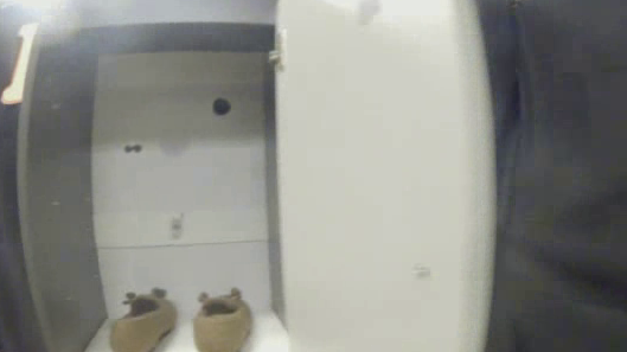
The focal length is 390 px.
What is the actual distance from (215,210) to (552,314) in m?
0.964

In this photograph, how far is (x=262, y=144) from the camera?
800 mm

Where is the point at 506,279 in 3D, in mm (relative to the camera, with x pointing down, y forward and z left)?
(361, 1069, -604)

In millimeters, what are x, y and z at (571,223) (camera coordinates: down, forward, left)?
(132, 882, -700)

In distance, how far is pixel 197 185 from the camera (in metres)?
0.757

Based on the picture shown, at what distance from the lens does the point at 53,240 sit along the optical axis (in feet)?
1.569

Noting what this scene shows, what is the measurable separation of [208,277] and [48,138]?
445 millimetres

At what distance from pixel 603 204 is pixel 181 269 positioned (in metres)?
1.023

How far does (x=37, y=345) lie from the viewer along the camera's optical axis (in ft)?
2.611

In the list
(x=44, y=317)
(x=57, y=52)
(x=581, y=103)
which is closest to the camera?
(x=44, y=317)

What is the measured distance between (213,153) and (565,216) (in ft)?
3.011

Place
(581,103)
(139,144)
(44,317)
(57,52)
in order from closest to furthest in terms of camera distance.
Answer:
(44,317) < (57,52) < (139,144) < (581,103)

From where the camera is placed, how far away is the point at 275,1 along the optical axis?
1.731 feet

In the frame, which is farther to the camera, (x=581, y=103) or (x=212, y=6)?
(x=581, y=103)

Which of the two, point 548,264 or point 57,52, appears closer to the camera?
point 57,52

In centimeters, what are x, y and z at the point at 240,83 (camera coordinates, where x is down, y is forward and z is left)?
(-22.7, 79.7, 15.7)

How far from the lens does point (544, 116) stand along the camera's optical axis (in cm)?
98.7

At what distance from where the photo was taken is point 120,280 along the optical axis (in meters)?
0.694

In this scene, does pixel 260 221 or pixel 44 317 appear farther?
pixel 260 221

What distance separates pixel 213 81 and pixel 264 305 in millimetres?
551

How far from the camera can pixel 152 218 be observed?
725mm

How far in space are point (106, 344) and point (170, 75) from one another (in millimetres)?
607

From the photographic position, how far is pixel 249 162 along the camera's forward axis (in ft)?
2.589
